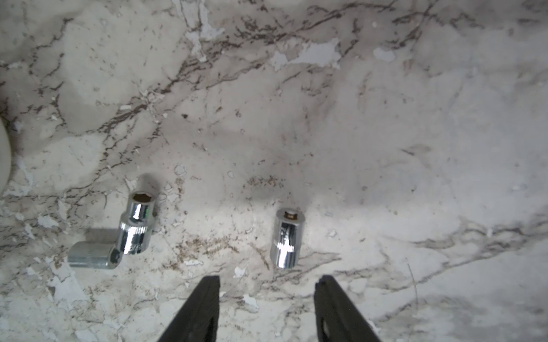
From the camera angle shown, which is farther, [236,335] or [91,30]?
[236,335]

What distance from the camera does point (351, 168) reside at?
0.405 feet

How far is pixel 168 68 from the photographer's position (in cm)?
11.0

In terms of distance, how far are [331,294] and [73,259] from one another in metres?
0.14

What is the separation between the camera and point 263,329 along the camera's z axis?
153mm

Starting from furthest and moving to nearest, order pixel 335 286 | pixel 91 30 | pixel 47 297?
pixel 47 297
pixel 91 30
pixel 335 286

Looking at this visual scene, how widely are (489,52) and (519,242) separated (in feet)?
0.32

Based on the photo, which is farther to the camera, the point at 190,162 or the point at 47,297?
the point at 47,297

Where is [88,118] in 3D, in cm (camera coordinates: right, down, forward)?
(-9.9, -2.6, 11.6)

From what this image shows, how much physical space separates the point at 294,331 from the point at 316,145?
113 millimetres

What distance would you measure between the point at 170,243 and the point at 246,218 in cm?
4.9

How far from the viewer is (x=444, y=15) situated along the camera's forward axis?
0.341ft

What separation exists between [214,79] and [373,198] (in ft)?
0.33

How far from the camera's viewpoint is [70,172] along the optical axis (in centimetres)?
12.5

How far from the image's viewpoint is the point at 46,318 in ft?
0.51

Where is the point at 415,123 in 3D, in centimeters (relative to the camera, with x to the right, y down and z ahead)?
(6.9, -2.2, 11.7)

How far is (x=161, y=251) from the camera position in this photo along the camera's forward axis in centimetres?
13.8

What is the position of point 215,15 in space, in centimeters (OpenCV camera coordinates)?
(-2.8, -6.8, 10.3)

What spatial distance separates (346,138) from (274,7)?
0.220 ft

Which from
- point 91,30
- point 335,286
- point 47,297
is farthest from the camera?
point 47,297

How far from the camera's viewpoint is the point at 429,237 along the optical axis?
0.441 feet

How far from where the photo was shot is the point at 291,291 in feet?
0.48

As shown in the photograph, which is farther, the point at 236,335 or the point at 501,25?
the point at 236,335
